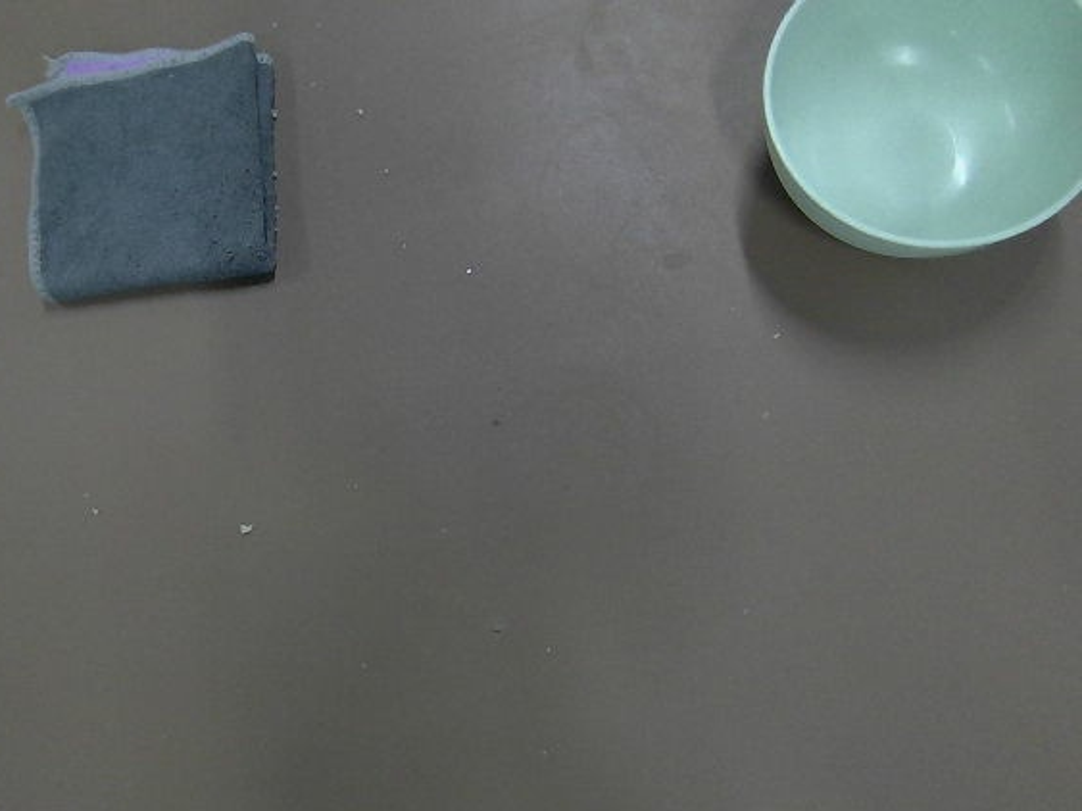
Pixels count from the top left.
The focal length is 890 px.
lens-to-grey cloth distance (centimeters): 44.6
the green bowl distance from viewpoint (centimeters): 39.7
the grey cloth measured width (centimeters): 12.6
